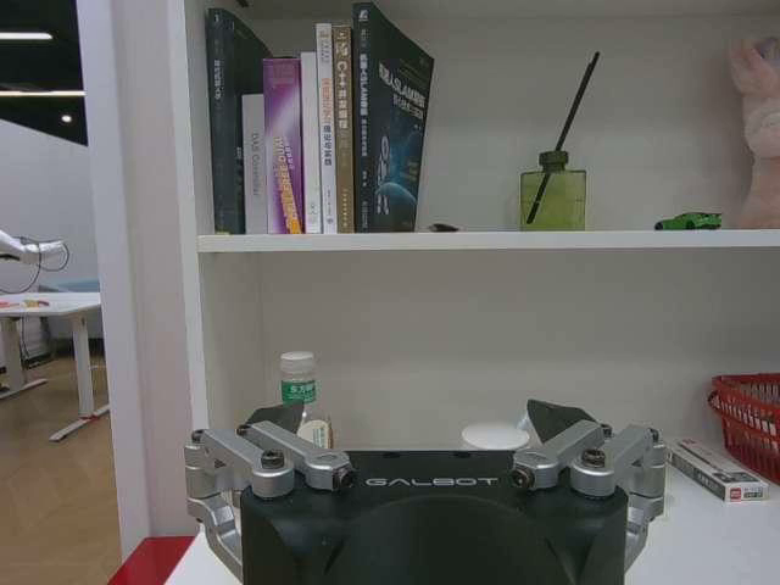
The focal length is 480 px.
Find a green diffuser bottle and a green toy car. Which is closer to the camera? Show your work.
Green diffuser bottle: at (562, 204), depth ≈ 68.7 cm
Green toy car: at (689, 219), depth ≈ 59.1 cm
Depths: 59.1 < 68.7
Answer: green toy car
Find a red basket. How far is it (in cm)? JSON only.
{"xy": [746, 401], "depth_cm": 68.0}
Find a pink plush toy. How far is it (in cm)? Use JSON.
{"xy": [753, 60], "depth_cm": 65.0}
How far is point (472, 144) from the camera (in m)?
0.739
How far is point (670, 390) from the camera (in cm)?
78.7
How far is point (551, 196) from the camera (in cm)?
69.2
